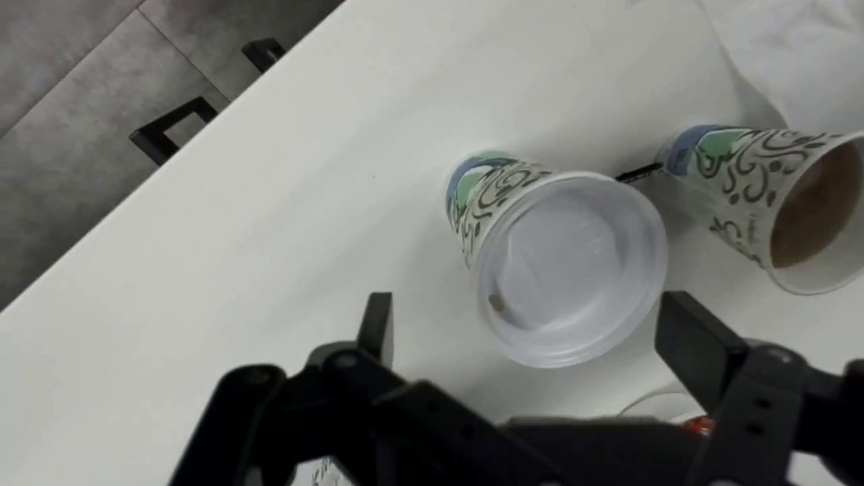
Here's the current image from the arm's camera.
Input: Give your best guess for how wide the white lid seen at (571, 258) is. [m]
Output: 0.088 metres
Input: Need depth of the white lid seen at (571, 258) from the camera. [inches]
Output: 8.9 inches
